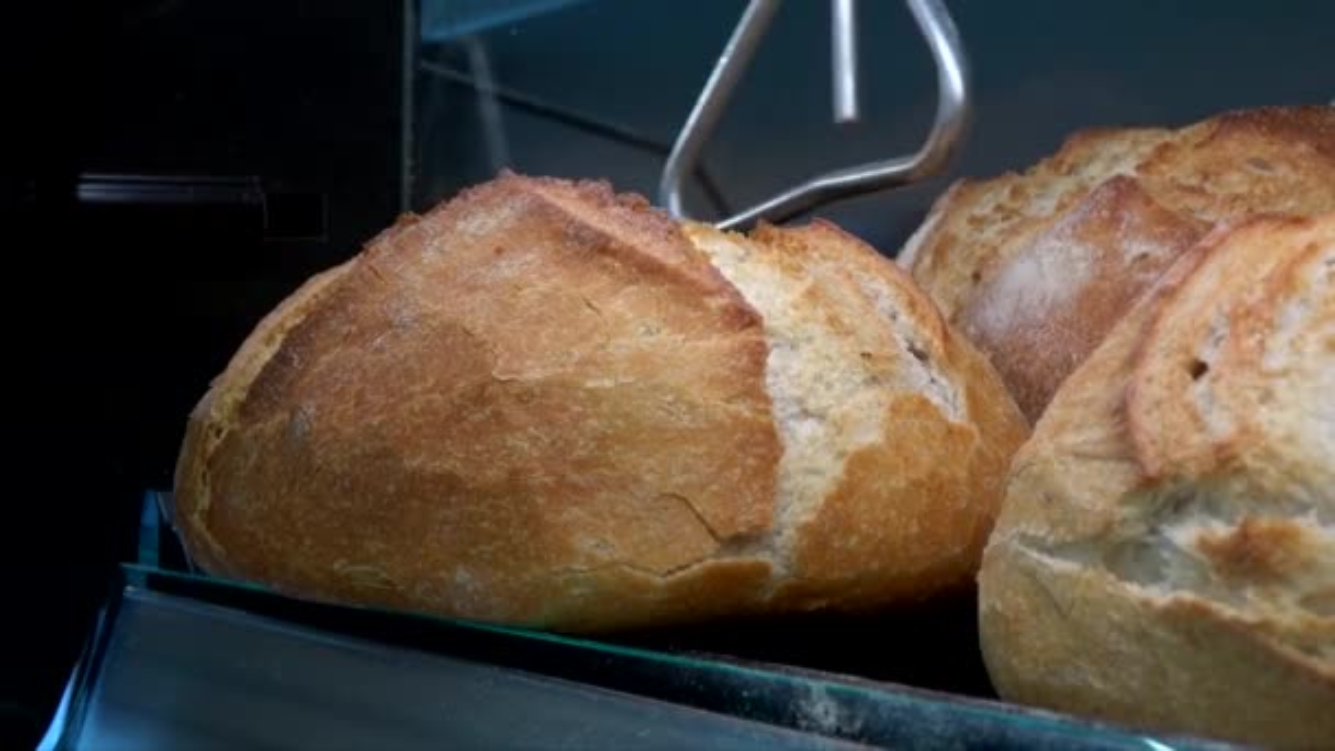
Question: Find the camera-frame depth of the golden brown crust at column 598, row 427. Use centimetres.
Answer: 60.0

